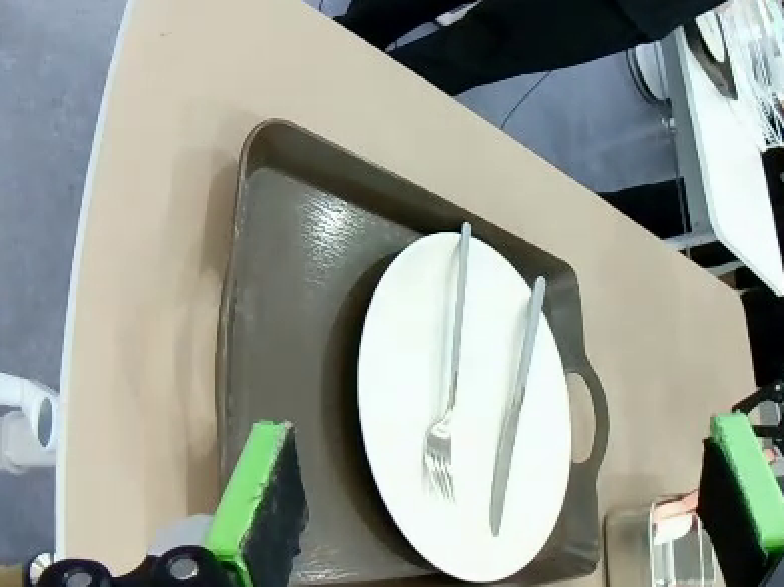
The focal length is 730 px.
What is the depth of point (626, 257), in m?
0.870
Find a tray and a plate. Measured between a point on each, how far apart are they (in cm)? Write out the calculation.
Tray: pixel (325, 219), depth ≈ 47.0 cm
Plate: pixel (410, 309), depth ≈ 48.8 cm
Difference in the image plane ≈ 8.1 cm
Depth difference = 48.8 - 47.0 = 1.8 cm
Straight-line distance = √(difference in the image plane² + depth difference²) = √(8.1² + 1.8²) = 8.3 cm
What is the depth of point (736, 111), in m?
1.721
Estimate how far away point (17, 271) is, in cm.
102.8
